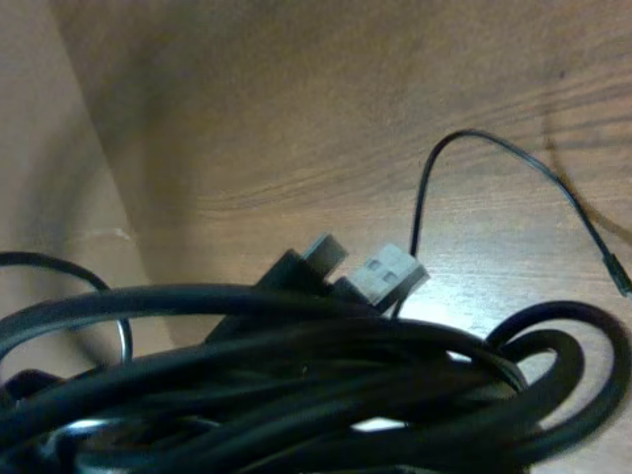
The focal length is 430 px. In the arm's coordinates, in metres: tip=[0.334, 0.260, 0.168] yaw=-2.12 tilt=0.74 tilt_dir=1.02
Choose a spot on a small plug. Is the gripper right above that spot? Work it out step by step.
Small plug: pixel (619, 275)
Going straight down, the gripper lands at: (602, 197)
Error right in the picture ~ 0.018 m
Error up in the picture ~ -0.038 m
Picture right, in the arm's axes = (cos(yaw), sin(yaw)) = (cos(-2.12), sin(-2.12)) = (-0.522, -0.853)
Picture up, in the arm's axes = (-sin(yaw), cos(yaw)) = (0.853, -0.522)
Move = error right * picture right + error up * picture up = 0.018 * (-0.522, -0.853) + (-0.038) * (0.853, -0.522) = (-0.042, 0.004) m
Goal = tip + move = (0.334, 0.260) + (-0.042, 0.004) = (0.292, 0.264) m
Distance to move = sqrt((-0.042)**2 + 0.004**2) = 0.042 m
Lined up (within 0.02 m)? 0.042 >= 0.02, so no
